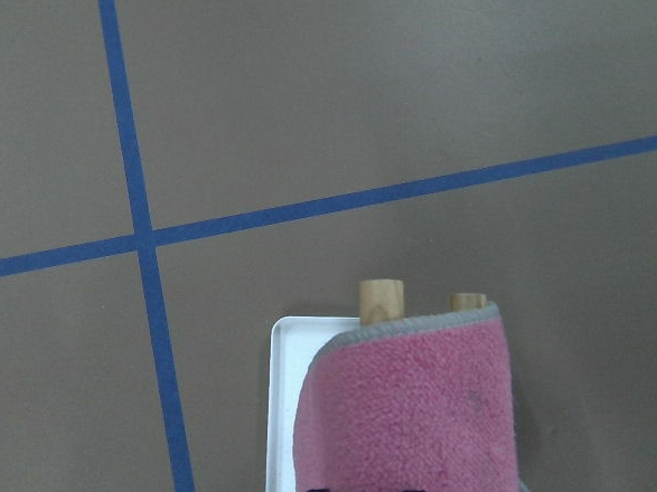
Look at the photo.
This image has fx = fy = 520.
<question>What depth does the camera see the surface at (189, 400) at?</question>
<answer>285 mm</answer>
<question>Is the surface at (429, 320) or the surface at (561, 210) the nearer one?</question>
<answer>The surface at (429, 320)</answer>
<question>Can you estimate how far the surface at (272, 29) is from the surface at (45, 107)?</question>
<answer>151 mm</answer>
<question>Can you estimate how far the surface at (493, 229) is from the surface at (307, 259)?</question>
<answer>119 mm</answer>
<question>If I drew a straight line from the surface at (189, 400) to the surface at (429, 320), how long would it be?</question>
<answer>170 mm</answer>
<question>Give the depth of the surface at (272, 29) relative to the camera.</question>
<answer>345 mm</answer>
